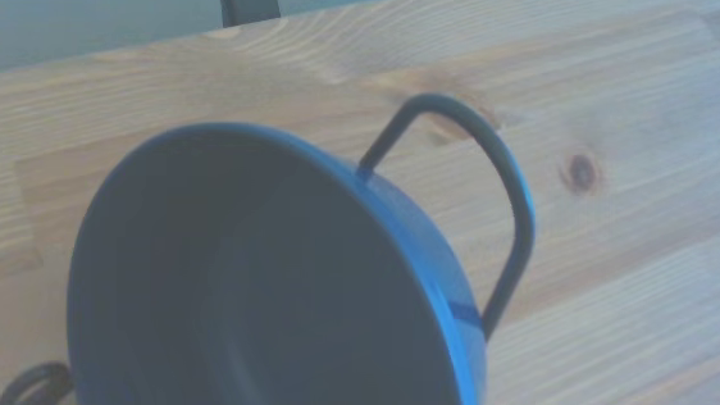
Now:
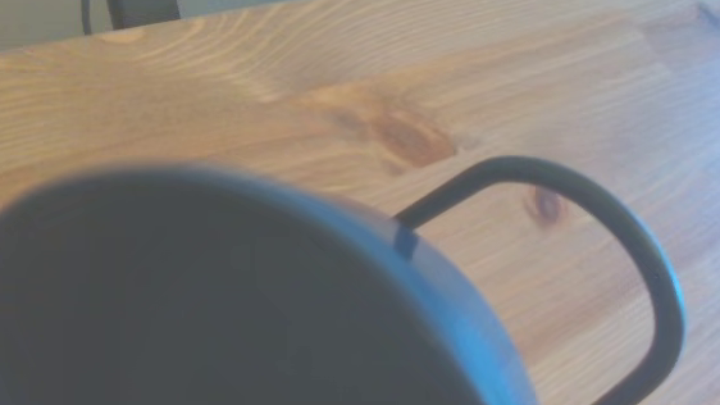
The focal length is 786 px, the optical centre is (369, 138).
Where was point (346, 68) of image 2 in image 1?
[405, 57]
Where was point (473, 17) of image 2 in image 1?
[530, 12]
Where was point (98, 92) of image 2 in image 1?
[200, 76]
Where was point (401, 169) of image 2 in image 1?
[445, 140]
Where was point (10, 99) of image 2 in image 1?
[136, 81]
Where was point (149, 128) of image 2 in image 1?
[237, 104]
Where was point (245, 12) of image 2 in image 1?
[322, 12]
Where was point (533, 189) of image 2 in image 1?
[570, 159]
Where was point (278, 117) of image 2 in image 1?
[342, 96]
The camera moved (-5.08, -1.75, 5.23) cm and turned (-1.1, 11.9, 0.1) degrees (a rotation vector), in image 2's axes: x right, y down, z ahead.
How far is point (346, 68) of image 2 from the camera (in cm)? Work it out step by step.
Same point in image 1: (405, 57)
Lens distortion: small
Corrected for the turn = (405, 57) rotated by (1.1, -11.9, -0.1) degrees = (240, 41)
Shift in x = 240 - 346 = -106 px
Pixels from centre = 240 - 369 = -129 px
Depth = (focal length * move right - pixels from centre * move ahead) / shift = (786 * (-5.08) - (-129) * 5.23) / (-106) = (-3992.88 - (-674.67)) / (-106) = -3318.21 / (-106) = 31.3 cm
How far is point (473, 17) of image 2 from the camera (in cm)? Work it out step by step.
Same point in image 1: (530, 12)
Lens distortion: small
Corrected for the turn = (530, 12) rotated by (1.1, -11.9, -0.1) degrees = (365, -1)
Shift in x = 365 - 473 = -108 px
Pixels from centre = 365 - 369 = -4 px
Depth = (focal length * move right - pixels from centre * move ahead) / shift = (786 * (-5.08) - (-4) * 5.23) / (-108) = (-3992.88 - (-20.92)) / (-108) = -3971.96 / (-108) = 36.8 cm
